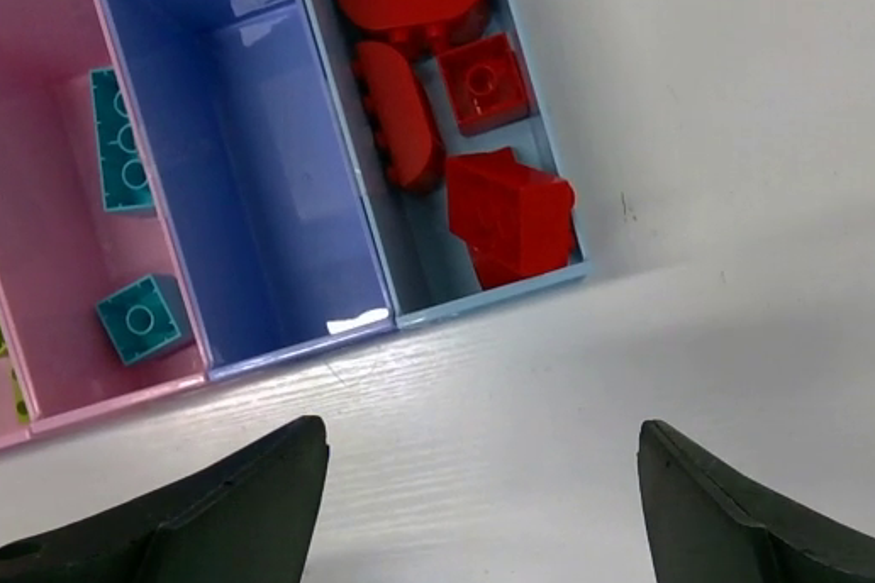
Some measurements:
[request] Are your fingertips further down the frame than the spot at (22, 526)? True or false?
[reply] False.
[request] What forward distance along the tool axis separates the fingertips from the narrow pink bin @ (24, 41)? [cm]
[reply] 19.9 cm ahead.
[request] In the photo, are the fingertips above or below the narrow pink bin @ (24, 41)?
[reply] In the photo, the fingertips are below the narrow pink bin @ (24, 41).
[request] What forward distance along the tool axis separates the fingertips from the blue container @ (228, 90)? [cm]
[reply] 21.5 cm ahead.
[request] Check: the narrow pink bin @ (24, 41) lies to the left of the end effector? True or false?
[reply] true
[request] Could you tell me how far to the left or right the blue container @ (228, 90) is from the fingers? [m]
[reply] Approximately 0.128 m left.
